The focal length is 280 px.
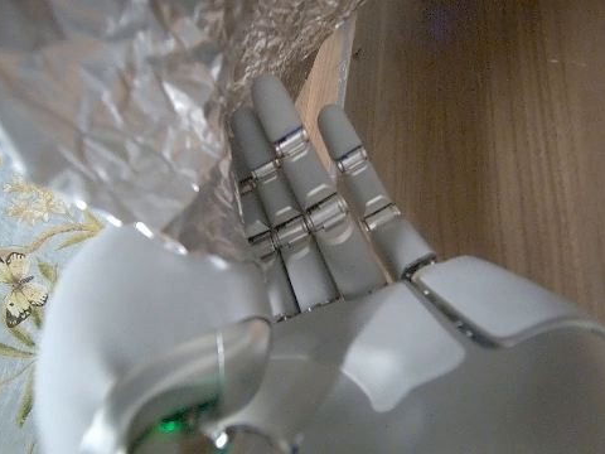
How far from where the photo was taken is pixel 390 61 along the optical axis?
36.5 cm

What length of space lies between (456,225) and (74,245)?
0.471 meters

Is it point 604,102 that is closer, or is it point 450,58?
point 604,102

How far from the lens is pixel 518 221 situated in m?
0.208

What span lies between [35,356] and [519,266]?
1.685ft

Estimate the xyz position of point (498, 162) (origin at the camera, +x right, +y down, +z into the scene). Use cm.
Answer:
(15.3, -4.7, 22.9)

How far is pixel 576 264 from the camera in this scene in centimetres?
17.8

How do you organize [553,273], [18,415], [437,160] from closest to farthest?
[553,273] → [437,160] → [18,415]

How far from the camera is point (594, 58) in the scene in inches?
7.70

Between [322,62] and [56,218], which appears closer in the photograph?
[56,218]

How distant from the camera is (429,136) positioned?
0.289m

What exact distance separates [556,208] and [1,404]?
0.563m

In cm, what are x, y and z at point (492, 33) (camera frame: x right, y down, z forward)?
(16.6, -15.6, 26.0)

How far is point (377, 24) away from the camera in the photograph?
40.5cm

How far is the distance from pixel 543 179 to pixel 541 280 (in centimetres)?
6.4

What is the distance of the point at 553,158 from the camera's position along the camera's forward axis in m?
0.200

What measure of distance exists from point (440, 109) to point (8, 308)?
53.2 cm

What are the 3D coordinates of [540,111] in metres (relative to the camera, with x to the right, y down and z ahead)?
(0.171, -0.077, 0.214)

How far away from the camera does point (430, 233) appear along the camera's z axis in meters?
0.262

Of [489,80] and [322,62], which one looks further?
[322,62]

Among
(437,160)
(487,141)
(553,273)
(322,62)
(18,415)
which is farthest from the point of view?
(322,62)

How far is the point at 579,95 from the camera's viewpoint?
197 mm

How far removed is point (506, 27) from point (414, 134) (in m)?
0.102
